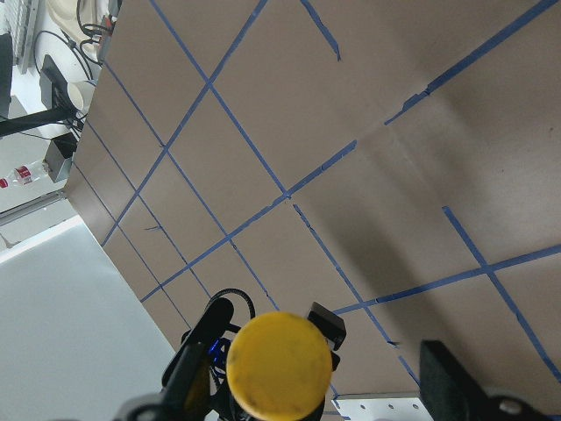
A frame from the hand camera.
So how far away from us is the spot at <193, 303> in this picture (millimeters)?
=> 1176 mm
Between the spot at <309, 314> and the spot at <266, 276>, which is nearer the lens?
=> the spot at <309, 314>
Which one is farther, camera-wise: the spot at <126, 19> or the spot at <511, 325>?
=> the spot at <126, 19>
